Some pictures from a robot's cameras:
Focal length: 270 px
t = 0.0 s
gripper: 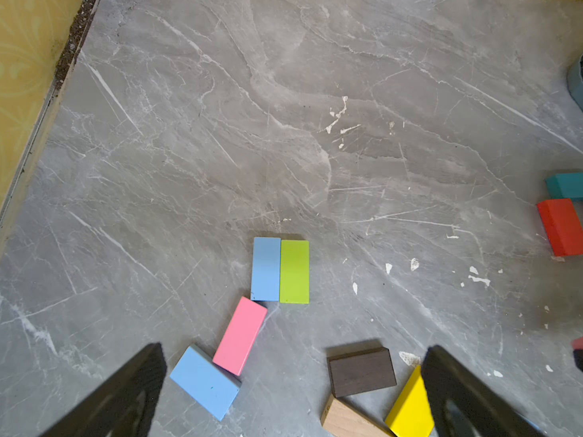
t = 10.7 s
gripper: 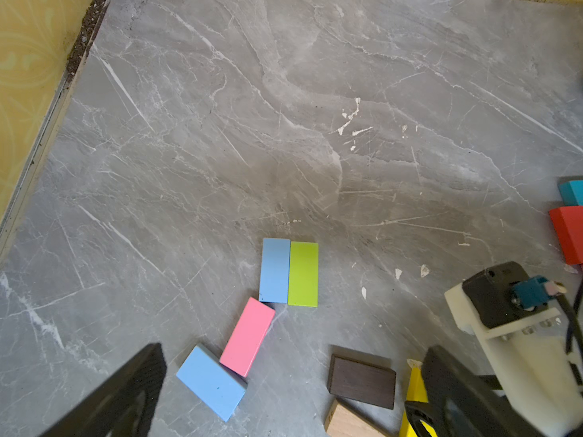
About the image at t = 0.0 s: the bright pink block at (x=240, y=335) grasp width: 3 centimeters.
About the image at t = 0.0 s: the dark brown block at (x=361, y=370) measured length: 6 centimeters.
